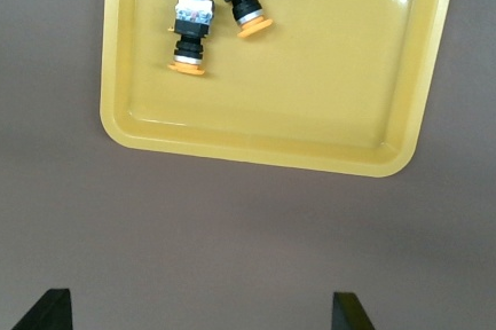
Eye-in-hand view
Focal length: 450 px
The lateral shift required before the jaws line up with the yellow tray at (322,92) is 4.3 inches right.
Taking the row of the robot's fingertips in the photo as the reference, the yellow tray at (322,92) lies above it.
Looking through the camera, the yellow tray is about 19.0 inches away.
